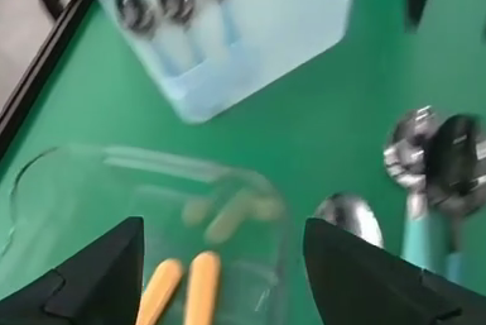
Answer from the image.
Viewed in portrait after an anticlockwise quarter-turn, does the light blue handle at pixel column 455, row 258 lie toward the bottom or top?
Top
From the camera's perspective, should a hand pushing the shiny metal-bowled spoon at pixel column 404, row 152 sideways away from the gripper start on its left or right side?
Left
